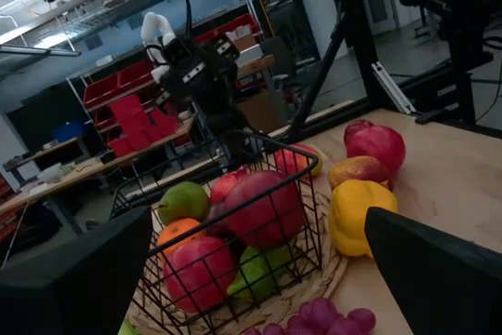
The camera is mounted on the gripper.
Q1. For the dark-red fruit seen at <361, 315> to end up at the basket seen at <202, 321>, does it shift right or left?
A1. Left

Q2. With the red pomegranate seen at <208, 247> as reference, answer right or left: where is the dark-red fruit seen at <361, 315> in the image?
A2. Right

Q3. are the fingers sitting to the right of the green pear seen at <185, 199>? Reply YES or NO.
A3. YES

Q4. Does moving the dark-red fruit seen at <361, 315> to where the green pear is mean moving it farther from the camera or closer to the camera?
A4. Farther

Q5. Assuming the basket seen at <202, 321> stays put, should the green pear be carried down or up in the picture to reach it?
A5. Down

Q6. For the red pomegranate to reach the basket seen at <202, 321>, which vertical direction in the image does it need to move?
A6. Down

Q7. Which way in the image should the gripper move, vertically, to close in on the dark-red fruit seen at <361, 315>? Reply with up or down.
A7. Down

